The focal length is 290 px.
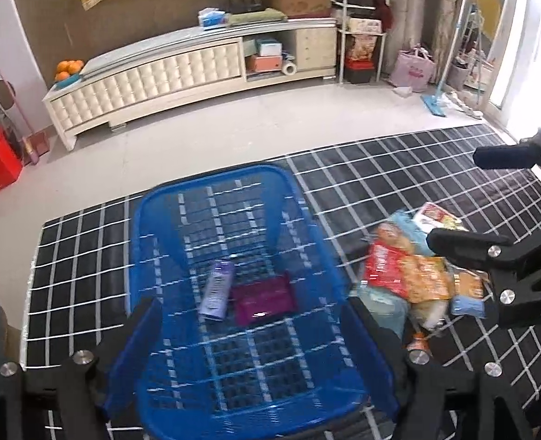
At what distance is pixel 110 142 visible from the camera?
4.284 ft

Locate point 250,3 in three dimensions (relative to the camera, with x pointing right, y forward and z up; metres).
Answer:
(-0.090, 1.330, 1.281)

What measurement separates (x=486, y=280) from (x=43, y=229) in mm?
769

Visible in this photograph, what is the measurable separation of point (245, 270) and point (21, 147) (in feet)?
6.114

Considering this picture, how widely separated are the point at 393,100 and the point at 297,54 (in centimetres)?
62.2

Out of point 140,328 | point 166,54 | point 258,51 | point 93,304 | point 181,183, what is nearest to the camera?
point 140,328

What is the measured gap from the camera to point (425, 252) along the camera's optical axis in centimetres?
33.6

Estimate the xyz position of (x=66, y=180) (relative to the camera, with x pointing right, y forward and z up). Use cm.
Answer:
(-101.7, 115.2, 20.3)

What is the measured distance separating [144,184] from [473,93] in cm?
244.1

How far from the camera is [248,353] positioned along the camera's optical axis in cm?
29.8

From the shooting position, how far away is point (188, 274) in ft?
1.189

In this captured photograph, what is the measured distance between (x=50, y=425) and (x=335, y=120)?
149.4cm

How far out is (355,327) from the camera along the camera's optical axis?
9.5 centimetres

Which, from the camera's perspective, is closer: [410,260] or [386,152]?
[410,260]

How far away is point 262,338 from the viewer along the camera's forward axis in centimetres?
30.9

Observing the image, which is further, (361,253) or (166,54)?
(166,54)

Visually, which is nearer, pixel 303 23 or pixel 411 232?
pixel 411 232

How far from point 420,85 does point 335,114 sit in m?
0.744

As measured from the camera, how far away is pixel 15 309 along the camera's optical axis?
0.731 metres

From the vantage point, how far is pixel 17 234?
95.4cm

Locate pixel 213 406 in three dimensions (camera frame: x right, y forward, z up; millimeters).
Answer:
(-58, 258, -203)

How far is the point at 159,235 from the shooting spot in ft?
0.999

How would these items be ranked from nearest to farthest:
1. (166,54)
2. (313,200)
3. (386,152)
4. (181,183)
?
(181,183) < (313,200) < (386,152) < (166,54)
